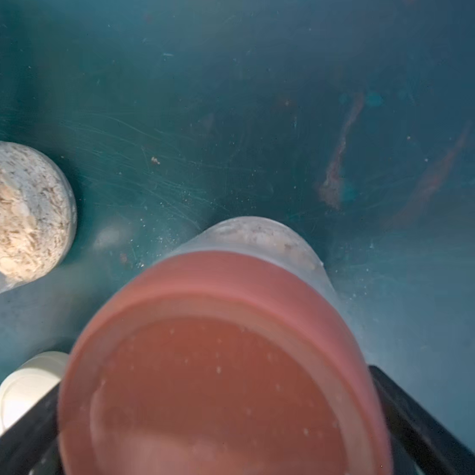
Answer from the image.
- Say the lid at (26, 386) is blown rightward. Does it drift toward the middle or the edge of the image?
- The middle.
- To put the lid at the image centre by sliding the object itself, should it move right or left?
- Right.
